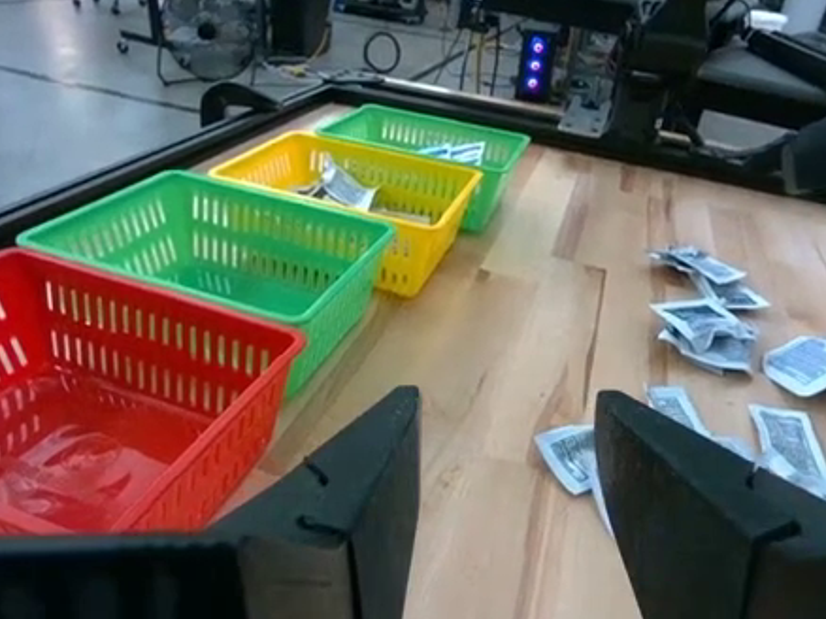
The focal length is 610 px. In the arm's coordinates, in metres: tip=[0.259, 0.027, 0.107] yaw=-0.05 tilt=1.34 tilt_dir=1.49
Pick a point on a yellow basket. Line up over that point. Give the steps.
Yellow basket: pixel (425, 187)
Going straight down, the gripper lands: below the image
Error right in the image: about -0.025 m
Error up in the image: about 0.356 m
Image right, in the arm's axes = (cos(yaw), sin(yaw)) = (cos(-0.05), sin(-0.05)) = (0.999, -0.050)
Image up, in the arm's axes = (-sin(yaw), cos(yaw)) = (0.050, 0.999)
Move = error right * image right + error up * image up = -0.025 * (0.999, -0.050) + 0.356 * (0.050, 0.999) = (-0.007, 0.357) m
New position = tip + move = (0.259, 0.027) + (-0.007, 0.357) = (0.252, 0.384) m
Distance to move = sqrt((-0.007)^2 + 0.357^2) = 0.357 m
Already lined up (within 0.02 m)? 0.357 >= 0.02, so no
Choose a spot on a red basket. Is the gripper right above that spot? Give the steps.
Red basket: pixel (65, 393)
Going straight down, the gripper lands: below the image
Error right in the image: about -0.180 m
Error up in the image: about 0.132 m
Image right, in the arm's axes = (cos(yaw), sin(yaw)) = (cos(-0.05), sin(-0.05)) = (0.999, -0.050)
Image up, in the arm's axes = (-sin(yaw), cos(yaw)) = (0.050, 0.999)
Move = error right * image right + error up * image up = -0.180 * (0.999, -0.050) + 0.132 * (0.050, 0.999) = (-0.173, 0.141) m
New position = tip + move = (0.259, 0.027) + (-0.173, 0.141) = (0.086, 0.168) m
Distance to move = sqrt((-0.173)^2 + 0.141^2) = 0.223 m
Lined up (within 0.02 m)? 0.223 >= 0.02, so no
